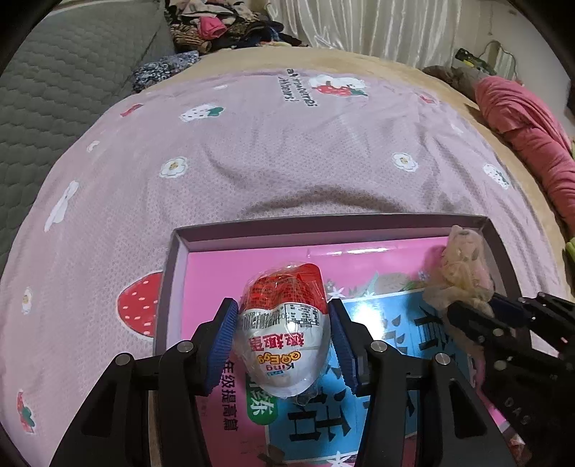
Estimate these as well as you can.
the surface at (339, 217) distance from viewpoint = 161 millimetres
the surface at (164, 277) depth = 133 millimetres
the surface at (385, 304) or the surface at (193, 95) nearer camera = the surface at (385, 304)
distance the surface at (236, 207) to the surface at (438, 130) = 378 millimetres
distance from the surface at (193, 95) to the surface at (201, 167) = 275 millimetres
